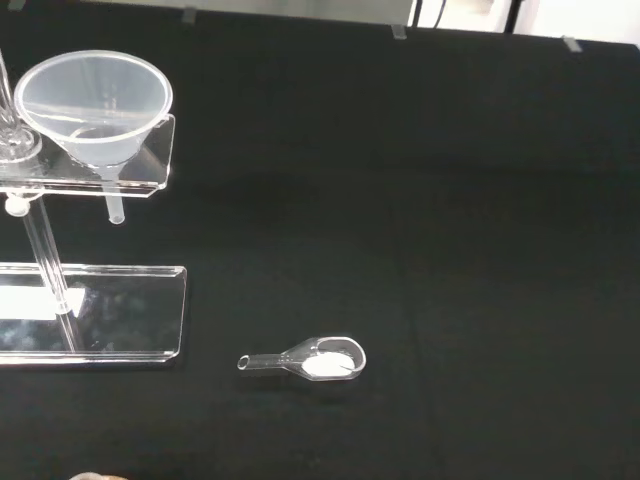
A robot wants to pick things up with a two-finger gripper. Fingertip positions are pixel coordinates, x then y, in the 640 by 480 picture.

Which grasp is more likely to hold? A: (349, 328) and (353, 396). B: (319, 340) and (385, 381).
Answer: A

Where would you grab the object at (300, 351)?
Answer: [[315, 328], [370, 392]]

